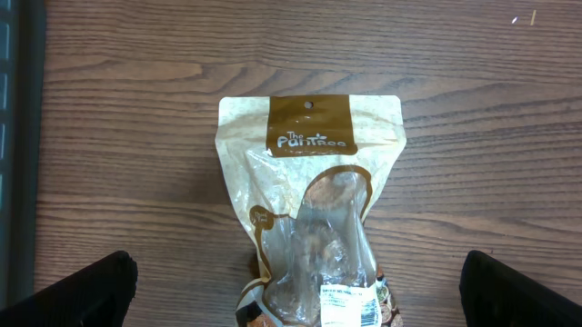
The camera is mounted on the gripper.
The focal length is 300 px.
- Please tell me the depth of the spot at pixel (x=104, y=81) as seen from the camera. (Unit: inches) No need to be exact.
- 10 inches
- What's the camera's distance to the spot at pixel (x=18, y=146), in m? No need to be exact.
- 0.25 metres
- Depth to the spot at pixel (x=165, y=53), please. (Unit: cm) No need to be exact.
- 26 centimetres
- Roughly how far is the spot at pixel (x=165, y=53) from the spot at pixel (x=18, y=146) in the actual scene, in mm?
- 148 millimetres
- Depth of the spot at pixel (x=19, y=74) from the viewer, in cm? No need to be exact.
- 25 centimetres
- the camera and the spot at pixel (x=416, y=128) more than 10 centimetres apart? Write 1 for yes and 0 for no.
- 1
